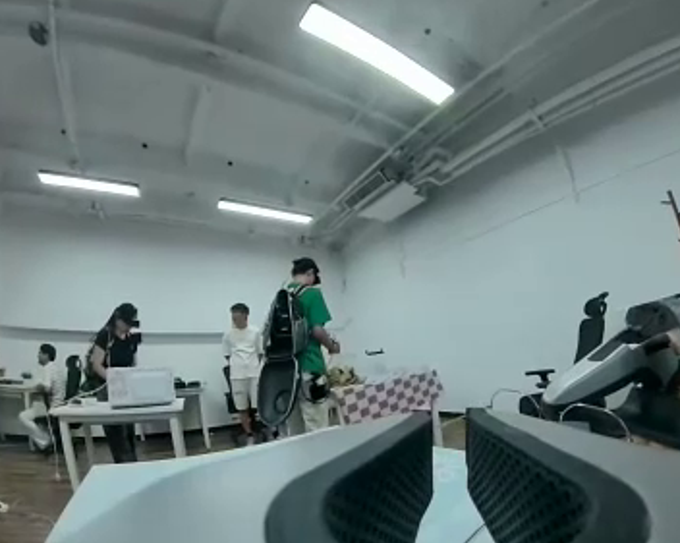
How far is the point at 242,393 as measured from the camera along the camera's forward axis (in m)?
3.679

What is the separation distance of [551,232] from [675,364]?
288.9 centimetres

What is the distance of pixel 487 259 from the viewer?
2.979 metres

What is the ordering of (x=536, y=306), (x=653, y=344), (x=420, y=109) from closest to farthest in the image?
(x=653, y=344) < (x=536, y=306) < (x=420, y=109)

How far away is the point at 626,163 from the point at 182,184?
5.115m

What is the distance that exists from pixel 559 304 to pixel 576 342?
1.348 feet

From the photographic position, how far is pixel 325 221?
16.515ft

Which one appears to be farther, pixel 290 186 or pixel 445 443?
pixel 290 186

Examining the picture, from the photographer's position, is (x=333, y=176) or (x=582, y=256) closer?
(x=582, y=256)

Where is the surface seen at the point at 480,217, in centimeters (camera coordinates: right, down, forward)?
(160.4, -65.5, 311.6)

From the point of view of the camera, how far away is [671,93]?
4.052 ft

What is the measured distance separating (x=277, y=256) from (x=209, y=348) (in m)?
1.781

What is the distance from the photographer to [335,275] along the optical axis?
5591 mm

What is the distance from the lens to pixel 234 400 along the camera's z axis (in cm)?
368.6

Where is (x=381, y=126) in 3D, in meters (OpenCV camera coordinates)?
(0.399, -1.663, 3.169)

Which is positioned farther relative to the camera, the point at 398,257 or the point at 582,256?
the point at 398,257

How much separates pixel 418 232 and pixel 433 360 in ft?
5.873

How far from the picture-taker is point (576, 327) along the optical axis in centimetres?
202.8

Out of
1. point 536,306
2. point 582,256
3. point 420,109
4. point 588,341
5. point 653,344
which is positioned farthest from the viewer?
point 420,109

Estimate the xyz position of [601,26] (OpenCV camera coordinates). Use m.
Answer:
(2.064, -2.269, 1.406)

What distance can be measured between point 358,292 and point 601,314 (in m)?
3.982

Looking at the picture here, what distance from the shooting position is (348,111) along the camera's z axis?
301.7 cm

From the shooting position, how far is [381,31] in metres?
2.217
